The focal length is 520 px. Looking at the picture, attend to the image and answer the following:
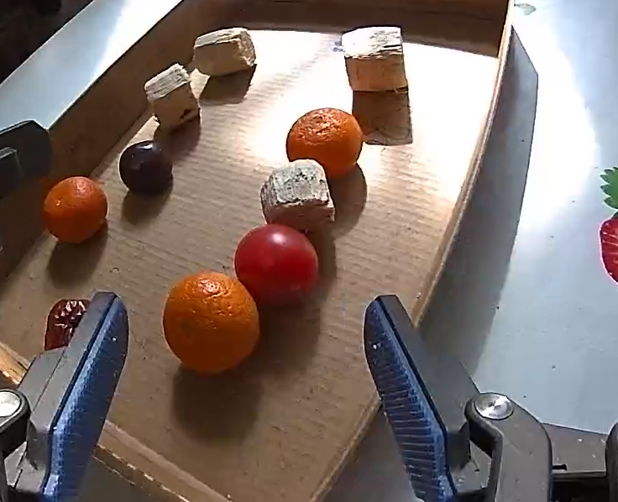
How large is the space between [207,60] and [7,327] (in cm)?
18.6

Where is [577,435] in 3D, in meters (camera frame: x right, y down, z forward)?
(0.048, 0.034, 0.079)

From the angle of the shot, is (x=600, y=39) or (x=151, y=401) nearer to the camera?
(x=151, y=401)

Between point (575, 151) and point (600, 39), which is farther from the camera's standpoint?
point (600, 39)

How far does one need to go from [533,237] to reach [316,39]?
0.181 meters

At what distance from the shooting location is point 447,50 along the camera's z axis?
26.7cm

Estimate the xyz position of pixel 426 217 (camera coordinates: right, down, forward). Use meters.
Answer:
(0.049, -0.013, 0.210)

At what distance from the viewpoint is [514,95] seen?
24.2 centimetres

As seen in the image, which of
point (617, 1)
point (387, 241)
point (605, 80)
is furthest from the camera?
point (617, 1)

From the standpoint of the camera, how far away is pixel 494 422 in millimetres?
80

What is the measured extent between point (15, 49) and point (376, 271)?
1703 millimetres

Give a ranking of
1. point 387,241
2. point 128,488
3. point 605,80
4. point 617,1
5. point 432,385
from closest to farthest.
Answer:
point 432,385, point 128,488, point 387,241, point 605,80, point 617,1

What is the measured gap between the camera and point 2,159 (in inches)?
4.56

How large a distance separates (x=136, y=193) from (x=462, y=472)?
22.0 cm

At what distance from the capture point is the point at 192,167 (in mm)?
253

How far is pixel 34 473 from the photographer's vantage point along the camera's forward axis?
0.209 feet

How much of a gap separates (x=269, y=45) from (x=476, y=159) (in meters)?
0.177

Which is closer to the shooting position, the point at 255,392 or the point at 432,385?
the point at 432,385

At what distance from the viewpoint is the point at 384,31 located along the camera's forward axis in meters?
0.237

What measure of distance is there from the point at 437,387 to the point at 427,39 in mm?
241

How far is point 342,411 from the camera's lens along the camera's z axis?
17.3cm

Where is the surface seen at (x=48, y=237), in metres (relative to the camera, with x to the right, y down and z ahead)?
(-0.136, -0.004, 0.247)

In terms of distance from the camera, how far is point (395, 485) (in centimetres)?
15.7
